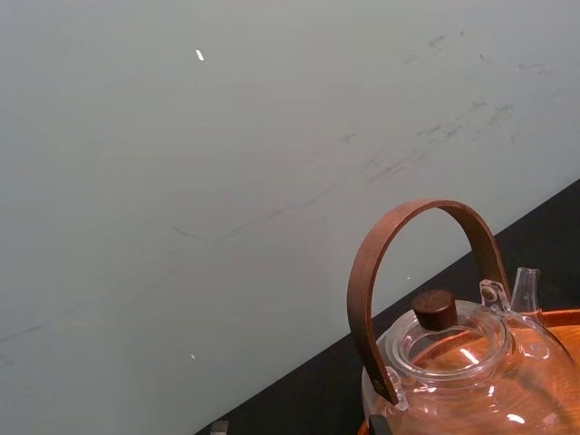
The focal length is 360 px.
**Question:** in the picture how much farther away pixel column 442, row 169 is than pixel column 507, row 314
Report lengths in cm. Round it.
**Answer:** 21 cm

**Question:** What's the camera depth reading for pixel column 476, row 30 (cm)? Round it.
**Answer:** 41 cm

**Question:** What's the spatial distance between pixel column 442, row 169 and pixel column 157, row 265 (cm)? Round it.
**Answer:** 35 cm

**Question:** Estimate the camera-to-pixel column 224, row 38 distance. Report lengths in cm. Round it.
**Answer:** 35 cm

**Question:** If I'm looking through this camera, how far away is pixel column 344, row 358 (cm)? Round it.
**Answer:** 40 cm

